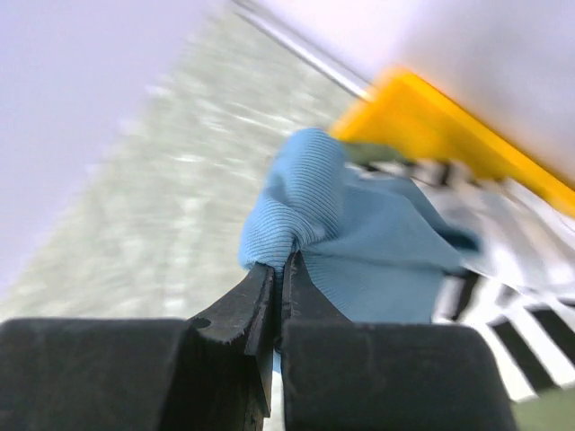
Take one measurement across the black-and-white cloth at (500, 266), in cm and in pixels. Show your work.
Actual size ~ 22.0 cm
Opposite edges: (450, 162), (559, 387)
Size in the image = sqrt((559 - 450)**2 + (387 - 162)**2) = 250 px
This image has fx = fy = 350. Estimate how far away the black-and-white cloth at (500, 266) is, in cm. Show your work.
Depth = focal length * actual size / size in the image = 350 * 22.0 / 250 = 30.8 cm
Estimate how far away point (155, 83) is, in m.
0.550
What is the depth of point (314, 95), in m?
0.457
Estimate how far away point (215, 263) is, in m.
0.473
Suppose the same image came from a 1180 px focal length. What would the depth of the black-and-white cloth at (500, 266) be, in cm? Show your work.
Depth = focal length * actual size / size in the image = 1180 * 22.0 / 250 = 103.8 cm
